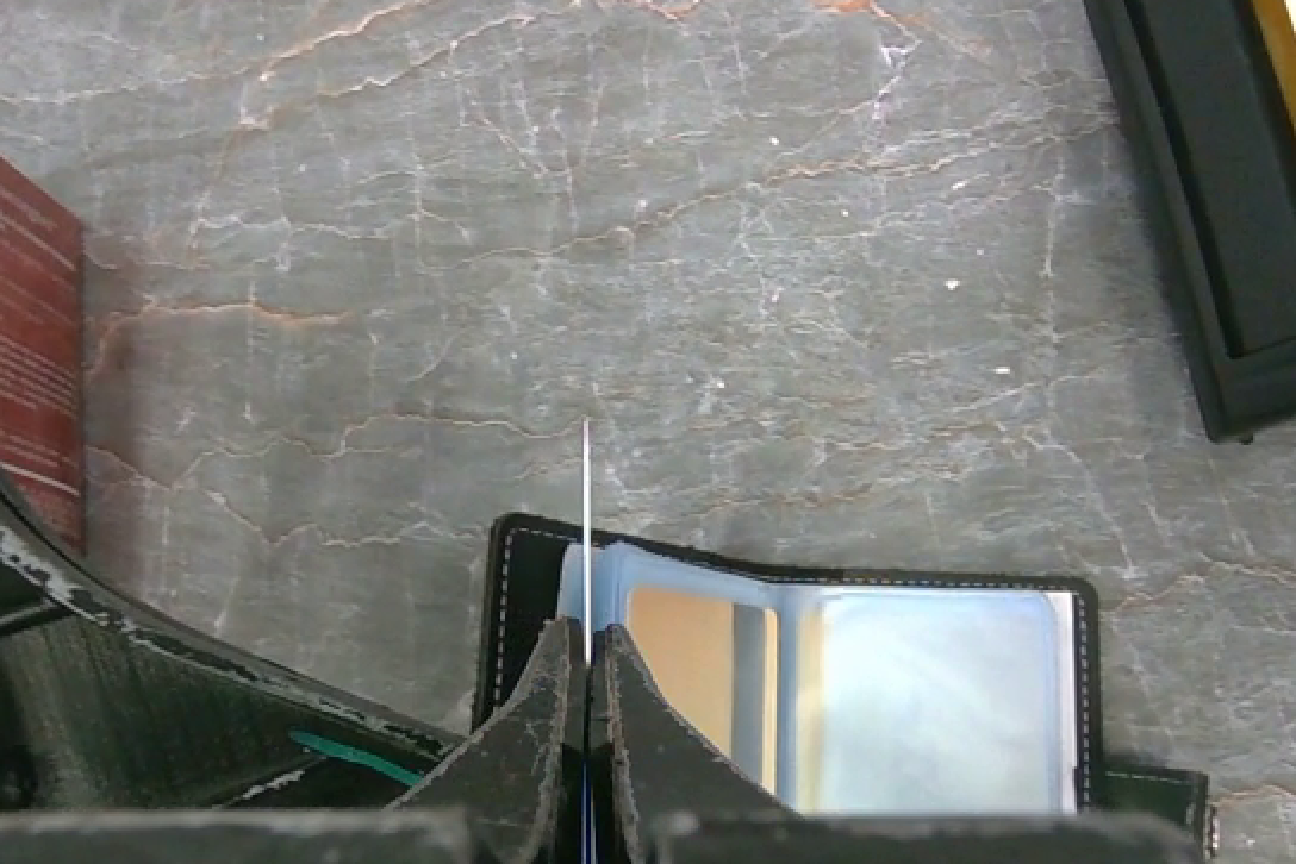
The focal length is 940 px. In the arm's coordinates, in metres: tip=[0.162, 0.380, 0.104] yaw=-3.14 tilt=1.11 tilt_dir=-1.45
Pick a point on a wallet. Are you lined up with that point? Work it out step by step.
Wallet: pixel (527, 558)
Going straight down, the gripper lands at: (672, 680)
Offset right in the picture: about -0.017 m
Offset up in the picture: about 0.020 m
Picture right, in the arm's axes = (cos(yaw), sin(yaw)) = (cos(-3.14), sin(-3.14)) = (-1.000, -0.002)
Picture up, in the arm's axes = (-sin(yaw), cos(yaw)) = (0.002, -1.000)
Move = offset right * picture right + offset up * picture up = -0.017 * (-1.000, -0.002) + 0.020 * (0.002, -1.000) = (0.017, -0.020) m
Goal = tip + move = (0.162, 0.380) + (0.017, -0.020) = (0.179, 0.360) m
Distance to move = sqrt(0.017^2 + (-0.020)^2) = 0.026 m
Lined up (within 0.02 m)? 0.026 >= 0.02, so no
